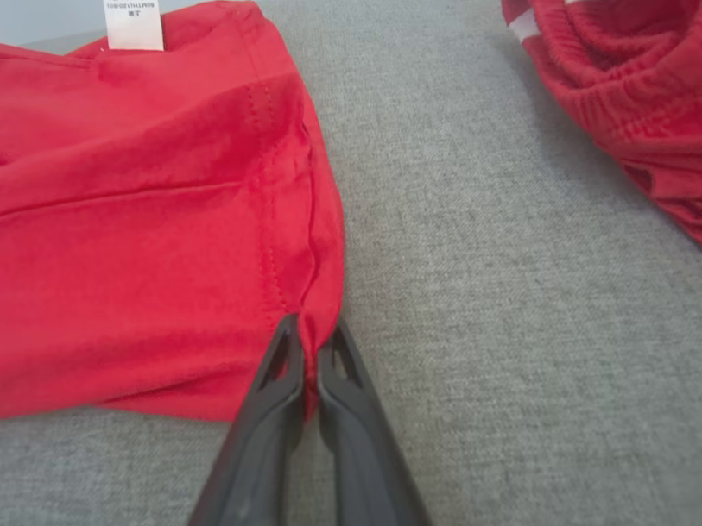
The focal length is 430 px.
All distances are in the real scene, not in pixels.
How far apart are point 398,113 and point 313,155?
41 mm

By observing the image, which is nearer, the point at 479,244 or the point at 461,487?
the point at 461,487

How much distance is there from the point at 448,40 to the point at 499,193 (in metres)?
0.11

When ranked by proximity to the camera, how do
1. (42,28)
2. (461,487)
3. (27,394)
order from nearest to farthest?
(461,487) < (27,394) < (42,28)

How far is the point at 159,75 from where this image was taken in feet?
0.65

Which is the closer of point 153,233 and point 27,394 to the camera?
point 27,394

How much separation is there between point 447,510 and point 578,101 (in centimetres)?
11.0

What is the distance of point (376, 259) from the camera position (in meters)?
0.12

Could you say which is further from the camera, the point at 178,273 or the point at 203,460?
the point at 178,273

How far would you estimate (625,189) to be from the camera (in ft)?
0.44

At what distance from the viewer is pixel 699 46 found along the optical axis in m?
0.10

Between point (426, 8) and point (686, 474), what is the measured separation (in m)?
0.24

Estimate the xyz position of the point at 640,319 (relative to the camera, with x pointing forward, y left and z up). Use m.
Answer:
(0.107, -0.072, -0.014)

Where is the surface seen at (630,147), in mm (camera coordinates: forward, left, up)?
(117, -73, 30)

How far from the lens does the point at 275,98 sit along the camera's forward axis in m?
0.16

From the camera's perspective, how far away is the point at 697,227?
121mm

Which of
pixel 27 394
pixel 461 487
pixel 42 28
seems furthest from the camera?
pixel 42 28

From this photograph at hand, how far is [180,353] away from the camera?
0.11 metres

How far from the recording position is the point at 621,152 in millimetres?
121

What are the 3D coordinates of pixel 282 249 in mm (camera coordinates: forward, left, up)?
(125, 20, 4)

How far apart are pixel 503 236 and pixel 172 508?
0.11m

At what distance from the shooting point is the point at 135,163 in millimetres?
147

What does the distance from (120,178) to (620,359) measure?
15.8 cm
